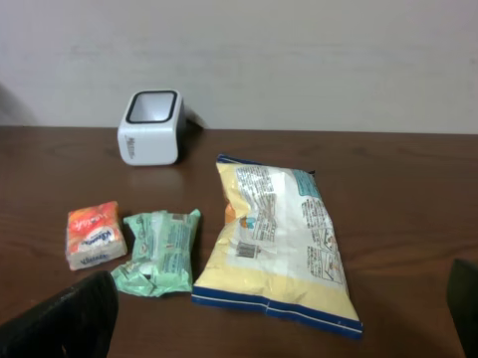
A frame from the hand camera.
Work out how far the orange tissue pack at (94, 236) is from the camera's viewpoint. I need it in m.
roughly 0.321 m
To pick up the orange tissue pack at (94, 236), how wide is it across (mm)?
roughly 53 mm
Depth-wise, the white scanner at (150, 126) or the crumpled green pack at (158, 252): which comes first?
the crumpled green pack
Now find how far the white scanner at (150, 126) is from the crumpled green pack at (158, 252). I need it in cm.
roughly 24.4 cm
